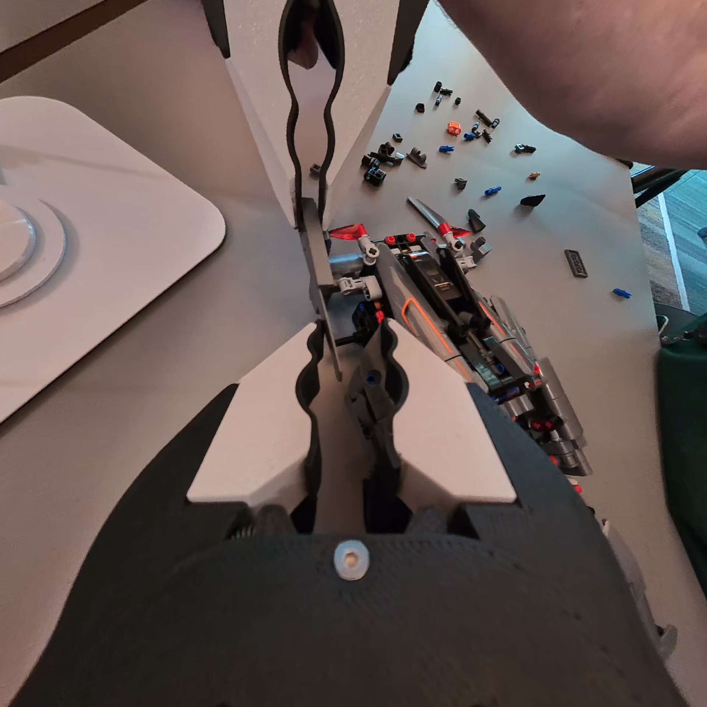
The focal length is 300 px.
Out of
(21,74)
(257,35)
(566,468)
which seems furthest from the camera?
(21,74)

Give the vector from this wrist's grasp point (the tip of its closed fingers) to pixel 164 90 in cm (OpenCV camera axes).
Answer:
(-15.4, -19.8, 8.9)

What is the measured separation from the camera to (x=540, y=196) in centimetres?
31.0

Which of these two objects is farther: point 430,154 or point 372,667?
point 430,154

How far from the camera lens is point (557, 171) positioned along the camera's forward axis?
14.39 inches

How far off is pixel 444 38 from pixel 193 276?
0.510m

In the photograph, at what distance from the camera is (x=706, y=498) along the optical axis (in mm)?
206

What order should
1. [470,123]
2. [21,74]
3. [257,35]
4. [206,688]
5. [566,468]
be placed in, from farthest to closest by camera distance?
[470,123] > [21,74] > [566,468] > [257,35] > [206,688]

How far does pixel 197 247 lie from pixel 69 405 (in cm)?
11.3

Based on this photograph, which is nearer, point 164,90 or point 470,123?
point 164,90

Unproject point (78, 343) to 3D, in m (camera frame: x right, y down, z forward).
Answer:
(-0.144, -0.005, 0.155)

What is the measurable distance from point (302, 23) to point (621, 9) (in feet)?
0.662

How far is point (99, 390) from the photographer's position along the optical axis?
0.153 m

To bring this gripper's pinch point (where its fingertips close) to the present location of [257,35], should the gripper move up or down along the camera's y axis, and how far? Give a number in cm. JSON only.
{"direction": "up", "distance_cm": 10.0}

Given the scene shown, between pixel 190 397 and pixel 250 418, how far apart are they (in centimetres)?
10.3

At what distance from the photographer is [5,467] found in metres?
0.132

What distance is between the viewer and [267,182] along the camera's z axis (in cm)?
23.4

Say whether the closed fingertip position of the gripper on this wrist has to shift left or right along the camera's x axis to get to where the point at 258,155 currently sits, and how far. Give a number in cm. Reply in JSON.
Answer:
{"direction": "left", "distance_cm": 7.8}

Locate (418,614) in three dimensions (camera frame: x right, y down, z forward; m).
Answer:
(0.009, 0.038, 0.043)

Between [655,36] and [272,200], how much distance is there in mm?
276

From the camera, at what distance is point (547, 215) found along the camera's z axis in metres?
0.324

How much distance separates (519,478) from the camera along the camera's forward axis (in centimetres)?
6.6

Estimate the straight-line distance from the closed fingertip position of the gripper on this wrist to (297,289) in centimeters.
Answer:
7.3

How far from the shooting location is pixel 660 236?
6.280ft

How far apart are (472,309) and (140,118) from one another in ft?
0.918

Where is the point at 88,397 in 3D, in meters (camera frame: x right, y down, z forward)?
(-0.135, 0.022, 0.150)

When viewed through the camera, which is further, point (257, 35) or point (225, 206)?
point (225, 206)
